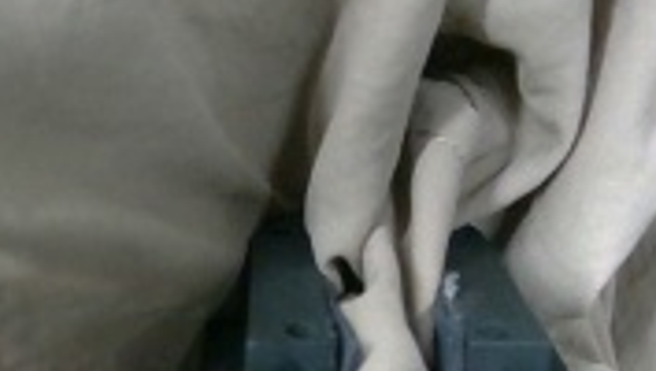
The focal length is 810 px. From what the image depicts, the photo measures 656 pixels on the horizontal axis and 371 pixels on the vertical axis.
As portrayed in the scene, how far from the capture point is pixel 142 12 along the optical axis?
0.078 metres

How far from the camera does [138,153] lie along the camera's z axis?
84mm

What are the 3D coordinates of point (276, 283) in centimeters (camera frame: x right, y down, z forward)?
(-0.6, 1.0, 8.5)

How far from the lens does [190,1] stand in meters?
0.082

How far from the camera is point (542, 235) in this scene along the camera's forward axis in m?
0.100

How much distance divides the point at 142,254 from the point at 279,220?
1.8 centimetres

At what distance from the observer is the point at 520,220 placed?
0.341ft

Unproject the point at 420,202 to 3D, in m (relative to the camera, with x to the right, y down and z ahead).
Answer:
(0.010, 0.002, 0.090)

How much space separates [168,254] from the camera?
0.088m

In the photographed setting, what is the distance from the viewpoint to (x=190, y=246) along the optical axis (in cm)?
8.9

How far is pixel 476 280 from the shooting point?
86 mm

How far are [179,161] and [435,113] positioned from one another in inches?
1.19

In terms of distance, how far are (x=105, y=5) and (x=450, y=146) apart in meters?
0.041

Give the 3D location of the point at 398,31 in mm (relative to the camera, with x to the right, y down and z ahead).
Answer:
(7, -16, 84)

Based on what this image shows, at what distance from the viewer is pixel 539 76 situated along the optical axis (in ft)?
0.310
